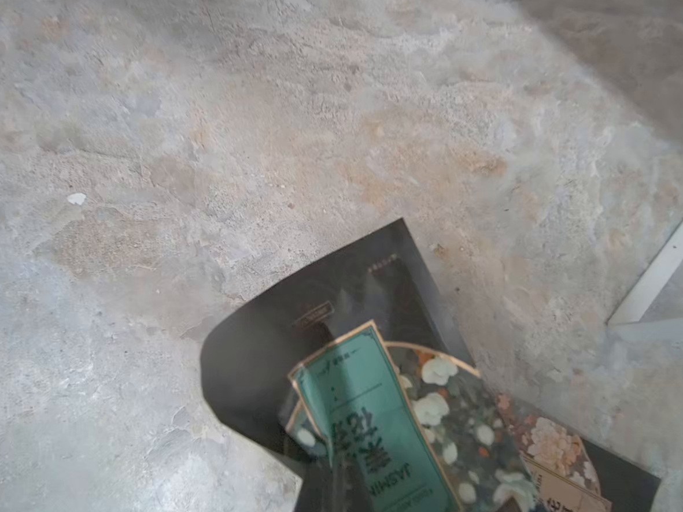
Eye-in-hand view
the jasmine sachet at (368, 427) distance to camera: 0.101 m
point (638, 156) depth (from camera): 0.249 m
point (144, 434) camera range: 0.186 m
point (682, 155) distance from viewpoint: 0.252 m
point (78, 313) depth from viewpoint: 0.198 m
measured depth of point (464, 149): 0.241 m
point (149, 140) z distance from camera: 0.225 m
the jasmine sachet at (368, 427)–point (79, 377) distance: 0.165 m
